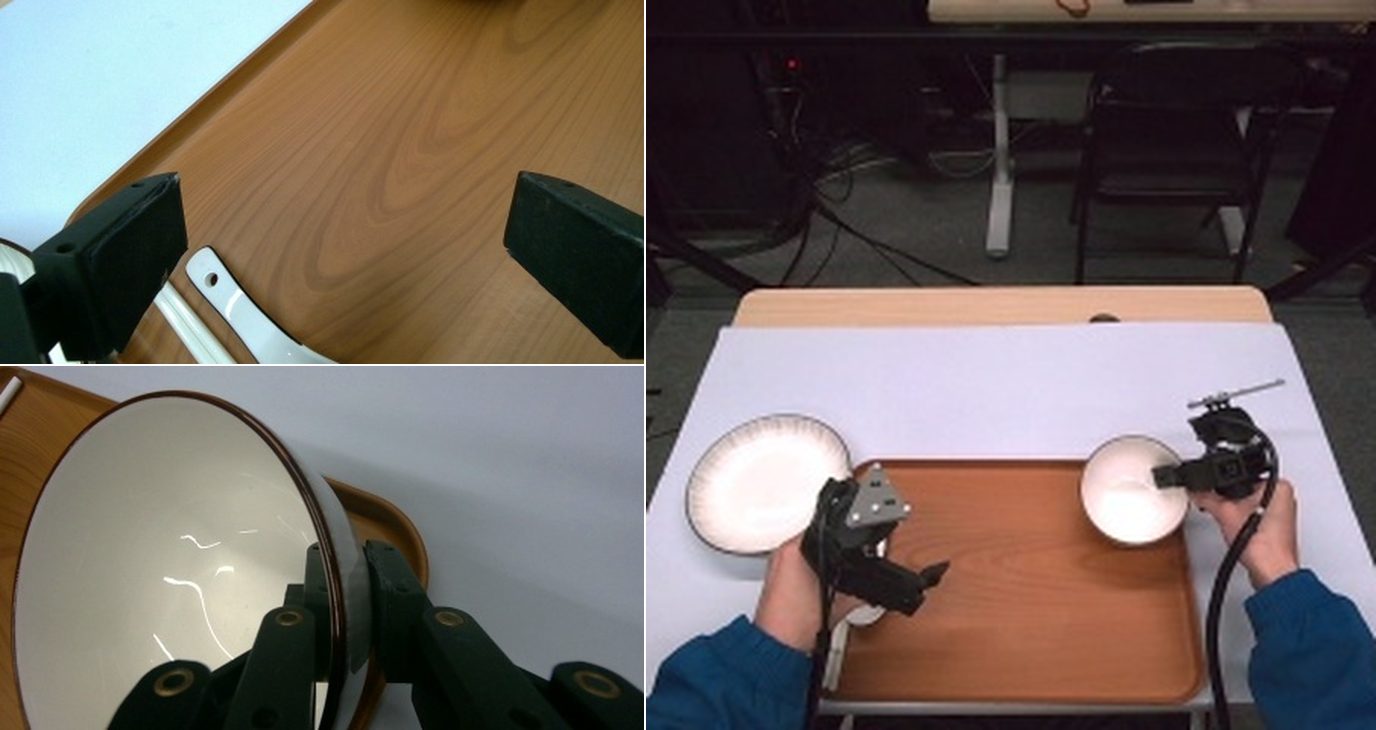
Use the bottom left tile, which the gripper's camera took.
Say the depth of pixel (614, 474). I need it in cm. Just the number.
12.3
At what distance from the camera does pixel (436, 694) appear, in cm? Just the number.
6.2
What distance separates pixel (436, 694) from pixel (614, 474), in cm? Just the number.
12.0
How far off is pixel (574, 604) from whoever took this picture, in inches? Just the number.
4.5
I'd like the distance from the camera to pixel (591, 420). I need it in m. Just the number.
0.130
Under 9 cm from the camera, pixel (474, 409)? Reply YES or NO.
NO
